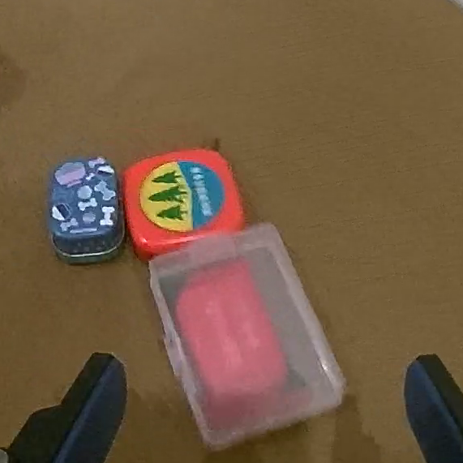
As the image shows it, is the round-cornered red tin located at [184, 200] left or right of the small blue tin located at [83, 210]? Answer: right
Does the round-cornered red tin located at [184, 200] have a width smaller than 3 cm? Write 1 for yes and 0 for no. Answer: 0
